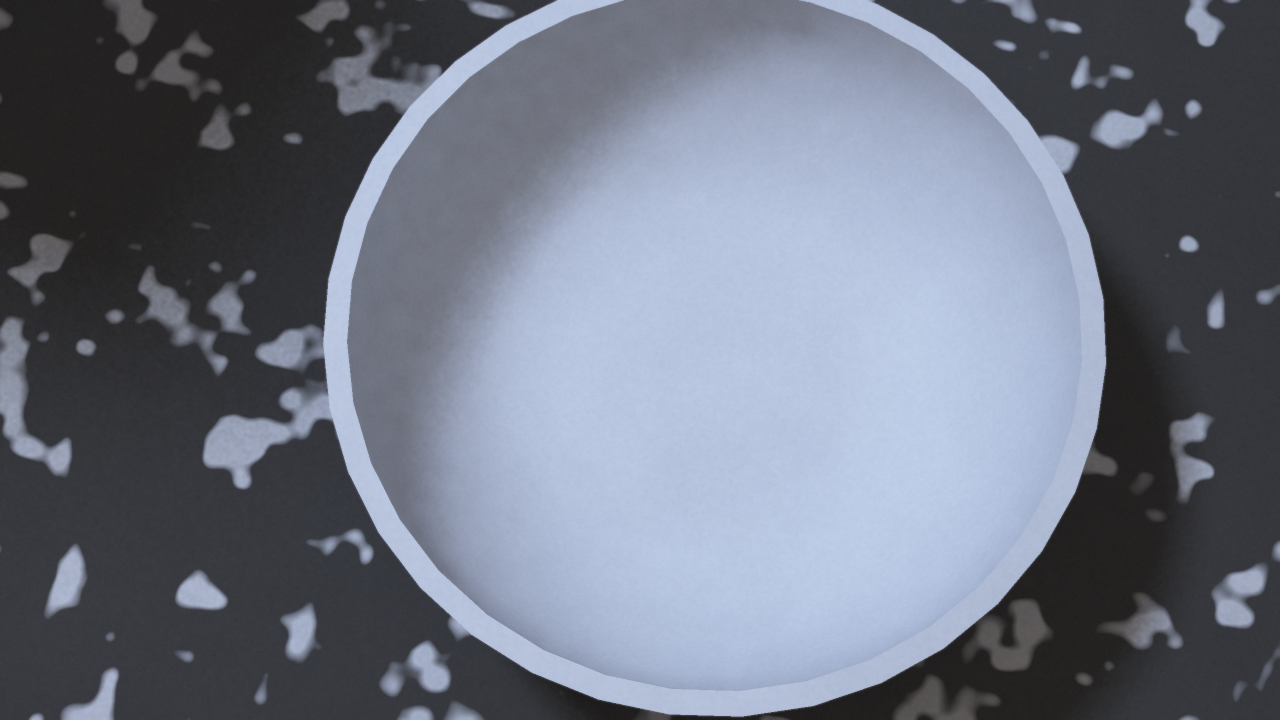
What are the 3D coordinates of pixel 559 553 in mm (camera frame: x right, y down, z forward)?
(-11, 26, 244)

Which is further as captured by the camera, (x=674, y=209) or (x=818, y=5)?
(x=674, y=209)

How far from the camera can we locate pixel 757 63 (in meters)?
0.252

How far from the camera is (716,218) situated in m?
0.261

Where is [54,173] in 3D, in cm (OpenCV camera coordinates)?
(-8.7, -2.8, 26.8)

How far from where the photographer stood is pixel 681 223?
10.26 inches

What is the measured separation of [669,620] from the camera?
23.9 centimetres

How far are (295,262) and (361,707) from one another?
6.5cm

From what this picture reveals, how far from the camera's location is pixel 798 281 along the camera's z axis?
258 millimetres

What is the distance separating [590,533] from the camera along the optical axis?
247 millimetres

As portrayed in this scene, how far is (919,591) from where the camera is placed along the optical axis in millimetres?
232

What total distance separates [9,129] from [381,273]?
2.83 inches

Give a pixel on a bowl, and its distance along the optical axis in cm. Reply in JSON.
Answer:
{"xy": [714, 348], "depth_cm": 25.5}

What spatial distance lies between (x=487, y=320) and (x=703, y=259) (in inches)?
1.27

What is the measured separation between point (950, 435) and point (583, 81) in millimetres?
70

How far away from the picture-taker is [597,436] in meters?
0.252
